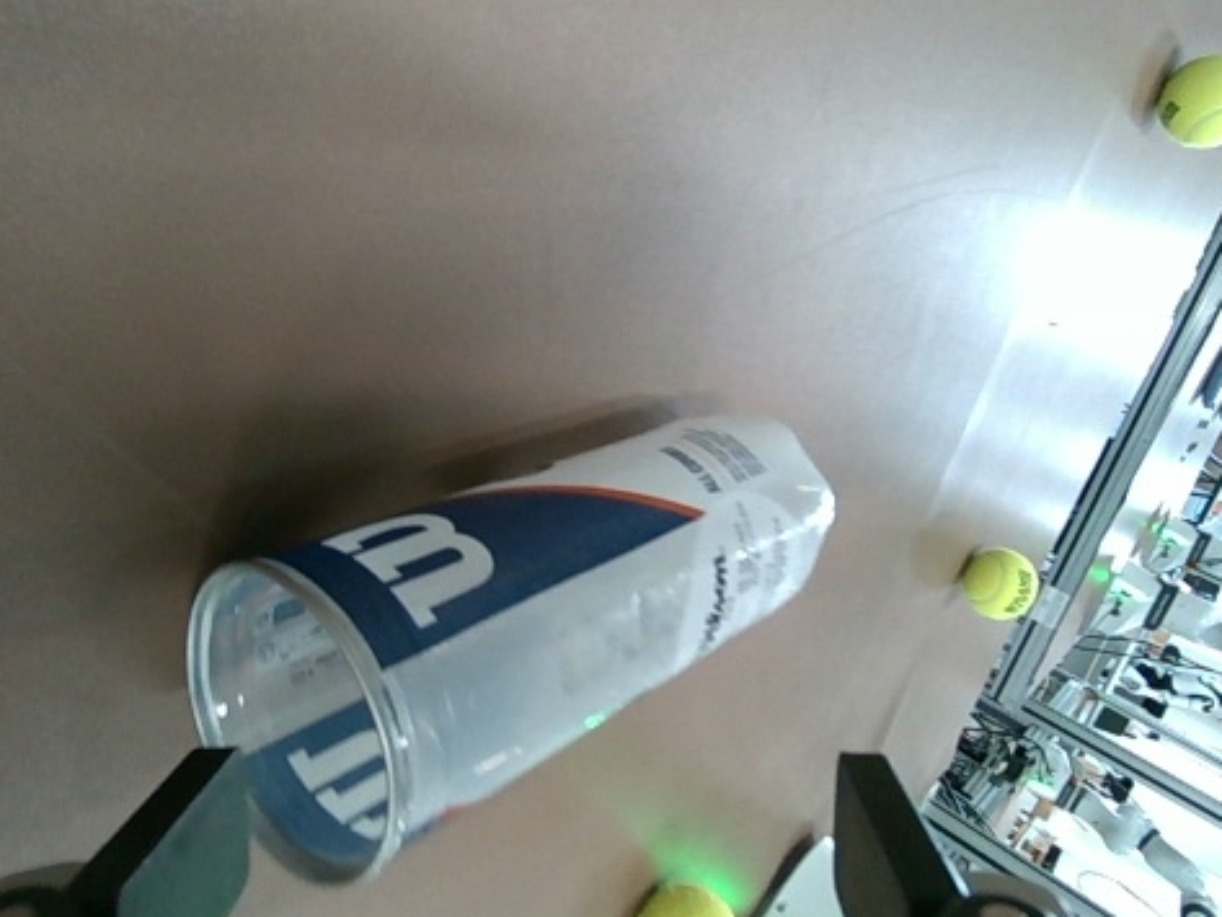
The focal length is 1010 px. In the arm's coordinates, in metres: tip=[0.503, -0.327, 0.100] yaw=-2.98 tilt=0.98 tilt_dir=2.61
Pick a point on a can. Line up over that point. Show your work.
Can: at (546, 621)
Spot straight below the gripper: (182, 520)
Offset right in the picture ≈ 0.049 m
Offset up in the picture ≈ -0.030 m
Picture right, in the arm's axes = (cos(yaw), sin(yaw)) = (cos(-2.98), sin(-2.98)) = (-0.987, -0.161)
Picture up, in the arm's axes = (-sin(yaw), cos(yaw)) = (0.161, -0.987)
Move = offset right × picture right + offset up × picture up = 0.049 × (-0.987, -0.161) + (-0.030) × (0.161, -0.987) = (-0.053, 0.022) m
Target = tip + move = (0.503, -0.327) + (-0.053, 0.022) = (0.450, -0.305) m
Distance to move = √((-0.053)² + 0.022²) = 0.057 m
Lined up before the move (within 0.02 m)? 0.057 ≥ 0.02, so no
